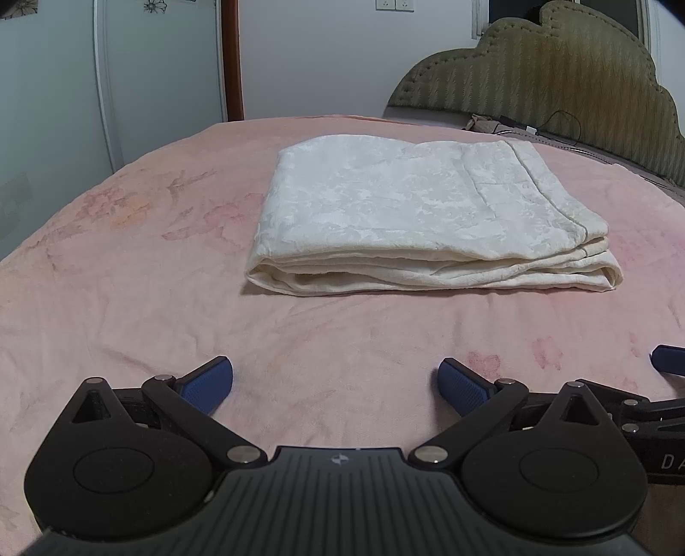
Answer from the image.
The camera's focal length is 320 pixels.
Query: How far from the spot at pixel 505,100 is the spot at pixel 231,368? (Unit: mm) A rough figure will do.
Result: 1525 millimeters
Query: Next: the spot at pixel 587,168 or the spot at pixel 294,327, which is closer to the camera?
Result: the spot at pixel 294,327
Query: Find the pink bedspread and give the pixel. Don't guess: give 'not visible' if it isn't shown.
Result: 129,300
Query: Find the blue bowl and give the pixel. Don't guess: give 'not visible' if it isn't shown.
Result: not visible
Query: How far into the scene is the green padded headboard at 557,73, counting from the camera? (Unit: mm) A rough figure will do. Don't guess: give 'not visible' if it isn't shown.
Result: 943 millimeters
